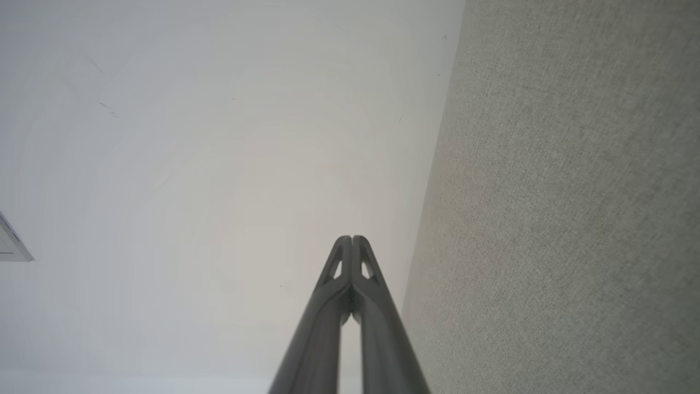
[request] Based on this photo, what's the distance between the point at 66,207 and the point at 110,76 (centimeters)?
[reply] 29.2 cm
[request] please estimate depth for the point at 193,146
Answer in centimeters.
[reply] 49.9 cm
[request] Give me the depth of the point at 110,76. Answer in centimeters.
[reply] 42.8 cm
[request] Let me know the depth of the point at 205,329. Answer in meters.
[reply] 0.696 m
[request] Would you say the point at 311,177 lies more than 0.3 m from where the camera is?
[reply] Yes
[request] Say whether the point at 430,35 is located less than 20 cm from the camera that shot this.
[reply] No
